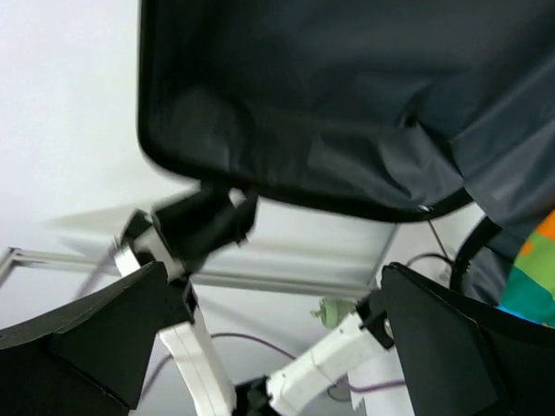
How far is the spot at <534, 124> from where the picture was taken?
34.5 centimeters.
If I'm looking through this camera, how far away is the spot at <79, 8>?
61.3 centimeters.
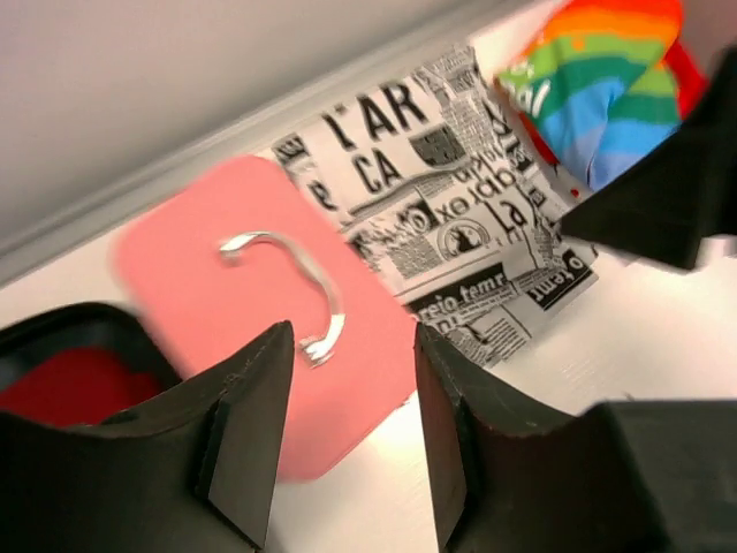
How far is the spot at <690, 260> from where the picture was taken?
21.7 centimeters.
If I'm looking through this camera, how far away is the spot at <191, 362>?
25.8 centimeters.
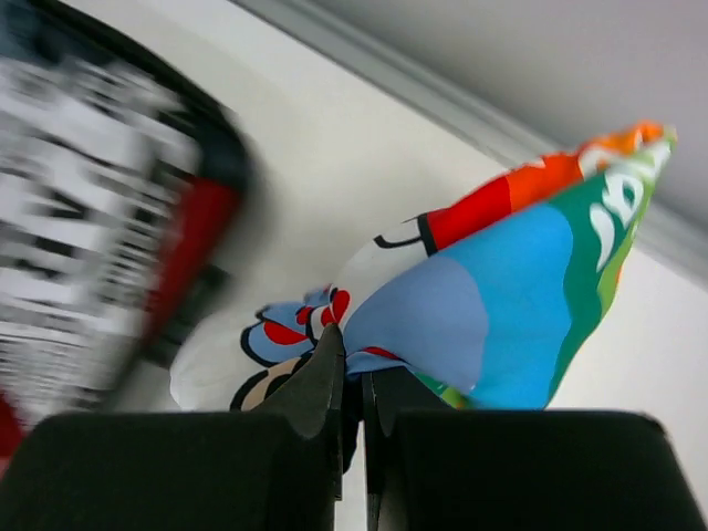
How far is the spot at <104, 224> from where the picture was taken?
28.1 centimeters.
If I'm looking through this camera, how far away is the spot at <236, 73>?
44.0 centimeters.
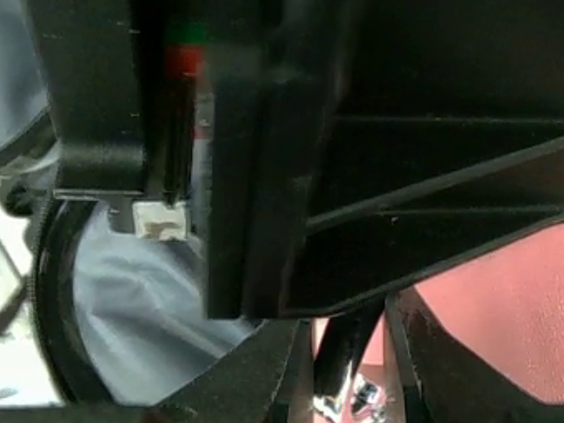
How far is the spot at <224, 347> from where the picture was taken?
28.5 centimeters.
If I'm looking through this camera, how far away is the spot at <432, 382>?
8.4 centimeters.
